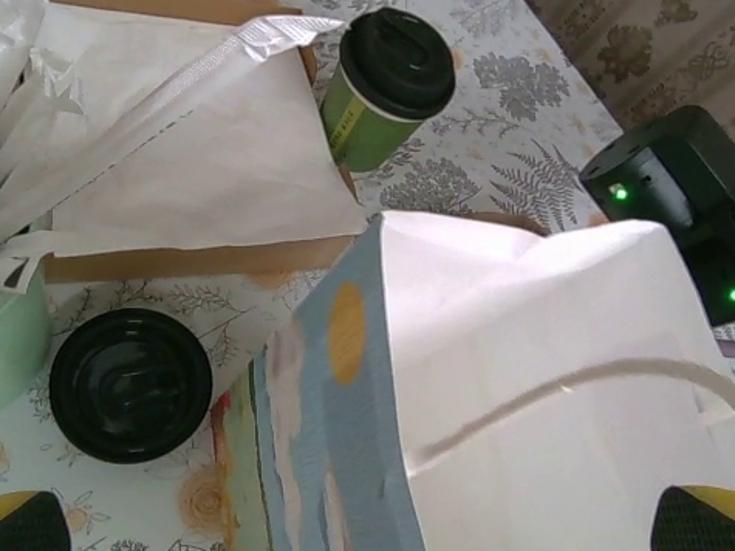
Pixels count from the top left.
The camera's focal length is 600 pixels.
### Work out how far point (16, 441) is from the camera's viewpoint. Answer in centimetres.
33.6 centimetres

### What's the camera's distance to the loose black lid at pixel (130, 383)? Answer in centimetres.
35.7 centimetres

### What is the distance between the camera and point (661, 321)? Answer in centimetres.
20.9 centimetres

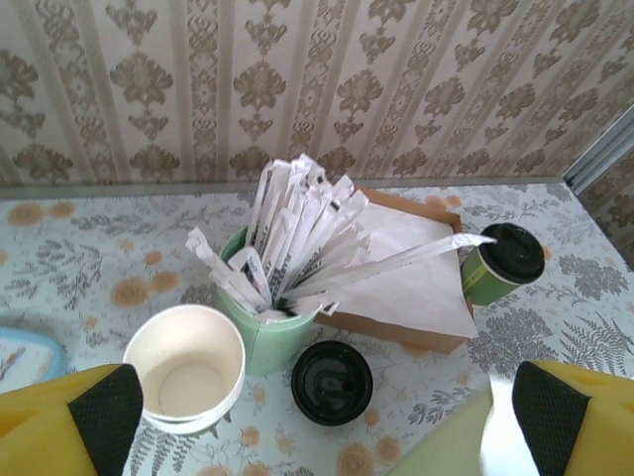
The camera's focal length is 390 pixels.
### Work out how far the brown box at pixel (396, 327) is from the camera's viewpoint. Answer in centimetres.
46.5 centimetres

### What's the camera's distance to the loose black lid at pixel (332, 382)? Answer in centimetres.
44.1 centimetres

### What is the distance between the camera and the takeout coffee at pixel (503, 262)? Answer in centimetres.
47.4 centimetres

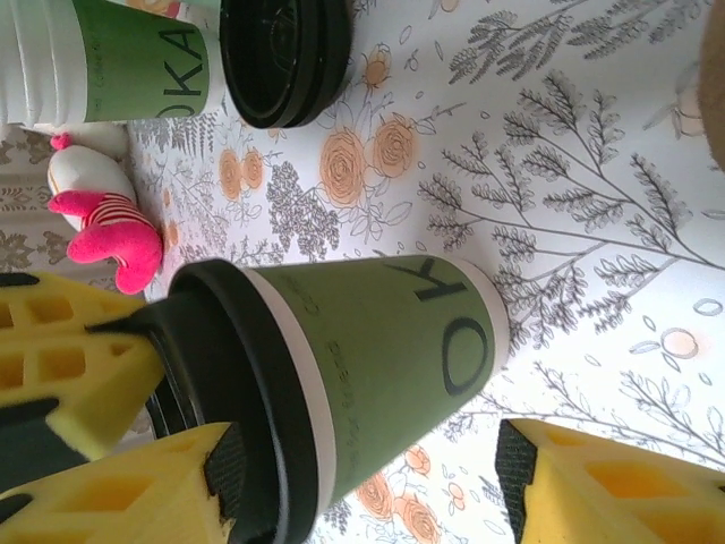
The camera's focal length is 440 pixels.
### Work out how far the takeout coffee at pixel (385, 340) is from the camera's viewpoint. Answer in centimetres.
12.8 centimetres

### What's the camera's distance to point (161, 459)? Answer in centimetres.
7.3 centimetres

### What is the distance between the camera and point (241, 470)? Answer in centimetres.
9.2 centimetres

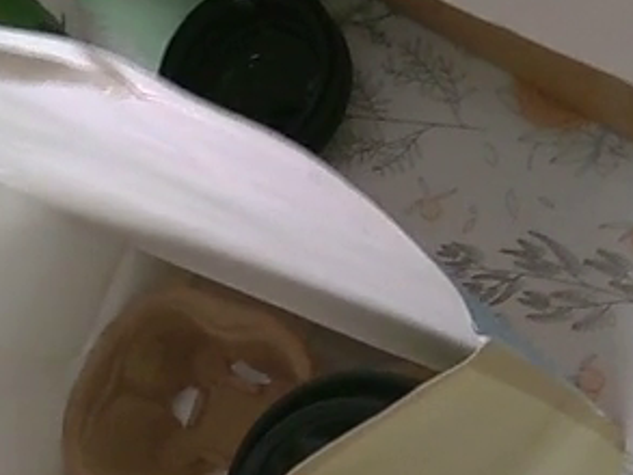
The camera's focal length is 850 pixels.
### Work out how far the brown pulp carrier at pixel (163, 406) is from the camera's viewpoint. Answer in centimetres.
34.0 centimetres

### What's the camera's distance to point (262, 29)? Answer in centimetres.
40.0 centimetres

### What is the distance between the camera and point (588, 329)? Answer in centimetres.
33.7 centimetres

